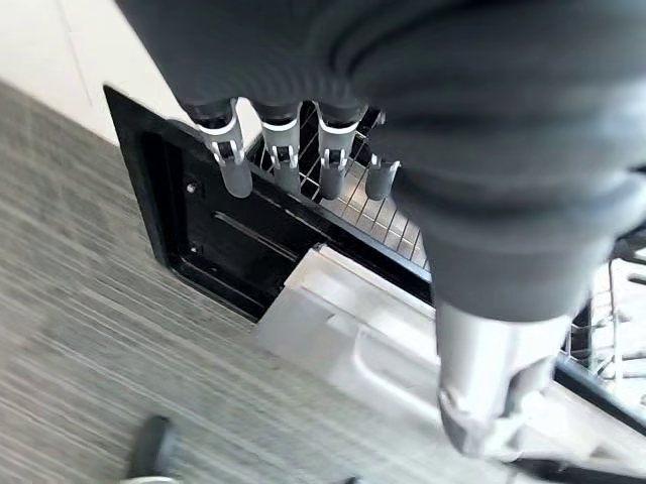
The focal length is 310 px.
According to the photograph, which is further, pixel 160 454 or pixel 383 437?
pixel 383 437

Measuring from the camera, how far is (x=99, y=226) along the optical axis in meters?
0.690

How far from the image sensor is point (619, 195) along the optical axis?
4.8 cm

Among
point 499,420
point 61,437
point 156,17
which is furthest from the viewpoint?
point 61,437

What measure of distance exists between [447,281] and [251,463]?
2.289ft

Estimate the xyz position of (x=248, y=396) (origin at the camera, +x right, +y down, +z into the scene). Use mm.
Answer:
(-165, 291, 655)

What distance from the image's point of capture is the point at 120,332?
626mm

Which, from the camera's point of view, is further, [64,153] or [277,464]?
[64,153]

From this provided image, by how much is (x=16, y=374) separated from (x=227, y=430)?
38.5cm

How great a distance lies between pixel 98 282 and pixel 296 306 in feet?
2.059

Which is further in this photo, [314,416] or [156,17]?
[314,416]

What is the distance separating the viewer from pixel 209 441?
0.603 metres

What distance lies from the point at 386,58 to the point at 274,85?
31mm

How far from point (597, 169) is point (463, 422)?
0.079 m

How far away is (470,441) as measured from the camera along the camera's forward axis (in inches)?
3.82

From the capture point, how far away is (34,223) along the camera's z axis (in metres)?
0.651

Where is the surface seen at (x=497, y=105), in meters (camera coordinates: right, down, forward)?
(0.023, -0.021, 0.043)

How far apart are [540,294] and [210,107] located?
0.386 ft

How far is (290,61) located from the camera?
0.205 ft

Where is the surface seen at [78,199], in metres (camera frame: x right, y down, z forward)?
(-0.556, -0.133, 0.698)

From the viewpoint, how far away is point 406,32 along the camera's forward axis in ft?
0.150

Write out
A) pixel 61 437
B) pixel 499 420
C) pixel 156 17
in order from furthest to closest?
pixel 61 437 > pixel 499 420 > pixel 156 17

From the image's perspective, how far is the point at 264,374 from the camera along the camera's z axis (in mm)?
682
